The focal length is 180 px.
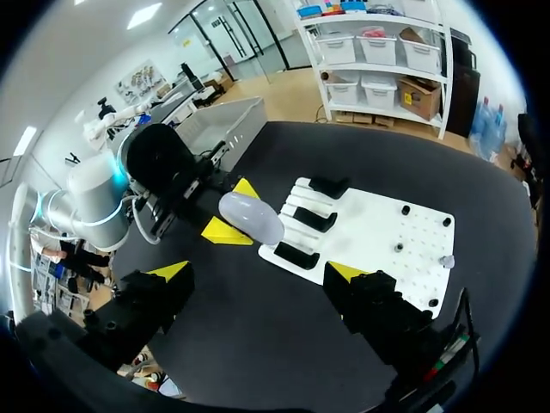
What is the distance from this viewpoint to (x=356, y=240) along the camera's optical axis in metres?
0.227

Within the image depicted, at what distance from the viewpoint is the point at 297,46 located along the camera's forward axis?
2359 millimetres

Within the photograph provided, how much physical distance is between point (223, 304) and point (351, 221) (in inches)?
9.31

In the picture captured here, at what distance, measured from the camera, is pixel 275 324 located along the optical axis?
0.209 metres

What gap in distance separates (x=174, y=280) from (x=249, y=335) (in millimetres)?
205

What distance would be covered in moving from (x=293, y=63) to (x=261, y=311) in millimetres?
3762

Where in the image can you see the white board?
(378, 233)

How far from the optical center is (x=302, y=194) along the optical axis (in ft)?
1.002

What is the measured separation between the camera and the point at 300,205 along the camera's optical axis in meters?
0.296

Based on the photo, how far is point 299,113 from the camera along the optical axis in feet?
5.959

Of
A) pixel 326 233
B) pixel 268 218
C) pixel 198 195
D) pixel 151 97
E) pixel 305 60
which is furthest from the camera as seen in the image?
pixel 151 97

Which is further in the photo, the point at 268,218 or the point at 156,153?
the point at 156,153

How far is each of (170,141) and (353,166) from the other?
0.297m

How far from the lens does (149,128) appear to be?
14.4cm

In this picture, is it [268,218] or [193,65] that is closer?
[268,218]

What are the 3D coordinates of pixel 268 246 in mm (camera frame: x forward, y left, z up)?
(275, -6, -70)

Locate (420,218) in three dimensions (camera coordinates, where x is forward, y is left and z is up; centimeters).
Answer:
(19.5, -23.2, -2.6)

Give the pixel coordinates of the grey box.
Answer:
(233,120)

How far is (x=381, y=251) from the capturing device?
0.665ft
